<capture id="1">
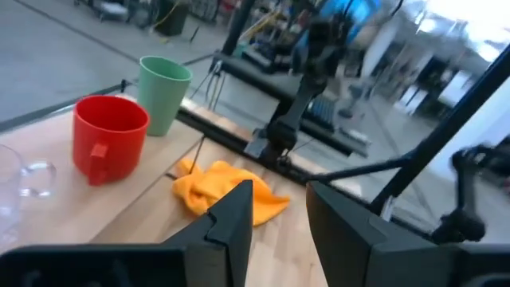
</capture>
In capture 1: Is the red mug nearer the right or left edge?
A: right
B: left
B: left
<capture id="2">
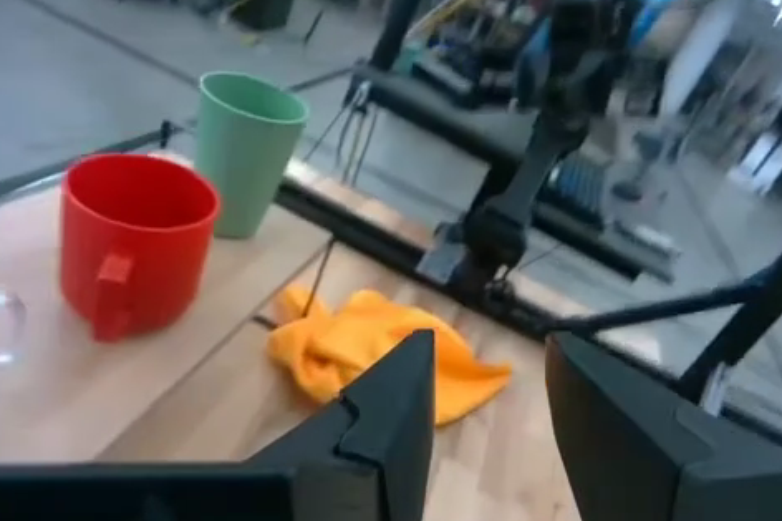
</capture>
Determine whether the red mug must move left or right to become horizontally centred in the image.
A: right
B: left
A: right
